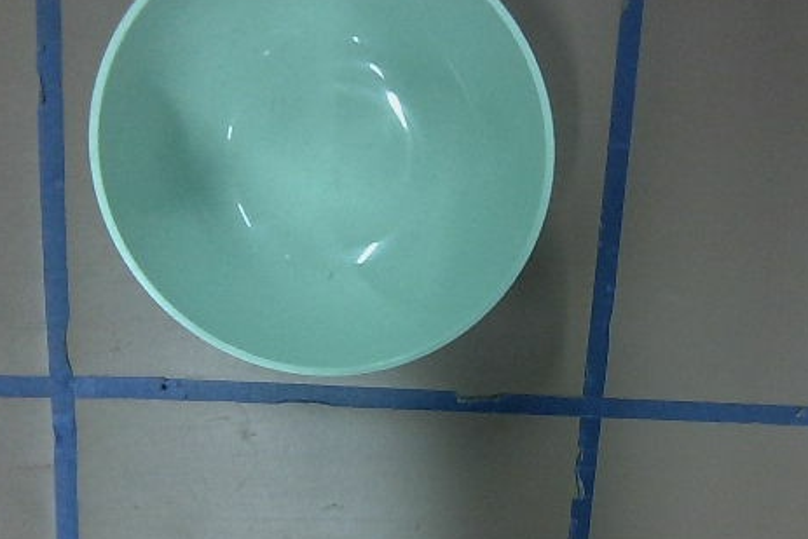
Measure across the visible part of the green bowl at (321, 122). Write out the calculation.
Physical size: about 15.3 cm
Opposite edges: (89, 144), (552, 144)
Apparent size = 552 - 89 = 463 px
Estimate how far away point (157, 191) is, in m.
0.294
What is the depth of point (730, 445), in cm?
39.1
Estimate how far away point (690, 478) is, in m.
0.393
